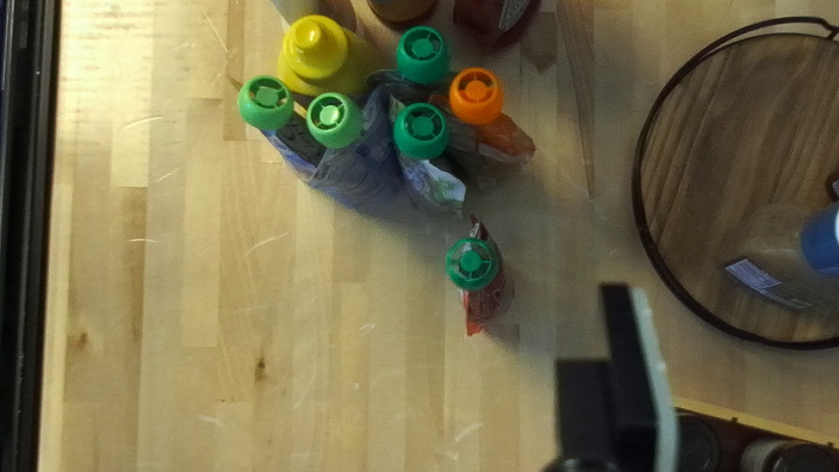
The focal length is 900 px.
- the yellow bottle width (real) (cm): 5.9
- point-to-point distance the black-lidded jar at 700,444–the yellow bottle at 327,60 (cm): 34.0
